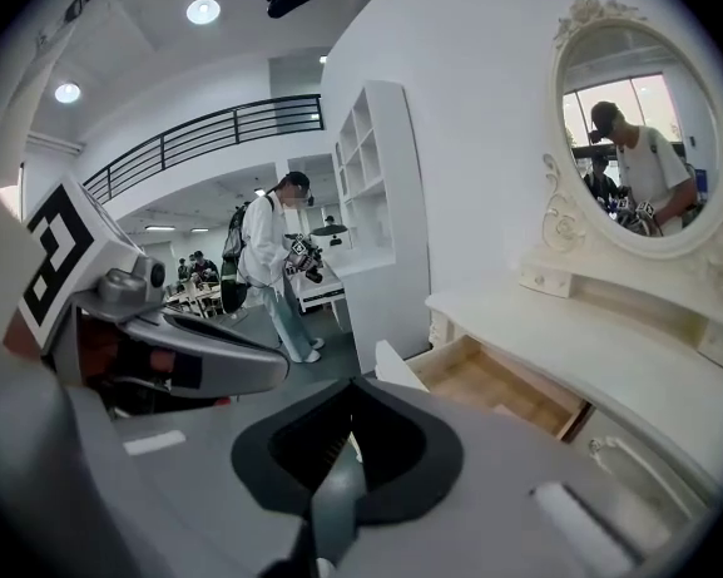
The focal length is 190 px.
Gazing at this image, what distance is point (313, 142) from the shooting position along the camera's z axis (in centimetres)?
262.5

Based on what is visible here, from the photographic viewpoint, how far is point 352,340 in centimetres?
170.6

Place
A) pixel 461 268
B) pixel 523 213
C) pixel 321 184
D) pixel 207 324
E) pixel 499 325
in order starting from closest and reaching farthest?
1. pixel 207 324
2. pixel 499 325
3. pixel 523 213
4. pixel 461 268
5. pixel 321 184

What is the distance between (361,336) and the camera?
119.6cm

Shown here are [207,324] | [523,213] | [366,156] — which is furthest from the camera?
[366,156]

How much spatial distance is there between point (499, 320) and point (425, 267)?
0.844 meters

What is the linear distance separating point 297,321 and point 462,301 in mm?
1156

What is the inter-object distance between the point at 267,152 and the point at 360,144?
2392 millimetres

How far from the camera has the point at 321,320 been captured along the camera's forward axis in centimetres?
215.9

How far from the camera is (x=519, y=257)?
1.929ft

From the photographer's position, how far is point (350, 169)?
4.776ft

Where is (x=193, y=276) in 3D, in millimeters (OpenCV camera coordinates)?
(-3051, -228, 2768)

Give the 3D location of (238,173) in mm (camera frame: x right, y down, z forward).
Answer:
(-2055, -1937, 2551)

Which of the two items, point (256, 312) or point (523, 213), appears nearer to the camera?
point (523, 213)

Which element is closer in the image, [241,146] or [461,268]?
[461,268]

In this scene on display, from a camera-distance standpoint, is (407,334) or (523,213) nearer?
(523,213)

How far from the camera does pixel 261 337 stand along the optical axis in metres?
1.999

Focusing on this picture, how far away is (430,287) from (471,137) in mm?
902

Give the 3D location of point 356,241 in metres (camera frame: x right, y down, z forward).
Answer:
(-0.049, -0.465, 1.810)

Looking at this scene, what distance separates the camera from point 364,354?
1.247 meters

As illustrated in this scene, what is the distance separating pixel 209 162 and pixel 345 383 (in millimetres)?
3880

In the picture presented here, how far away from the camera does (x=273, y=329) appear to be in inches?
85.00

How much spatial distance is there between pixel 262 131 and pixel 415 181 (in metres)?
3.121
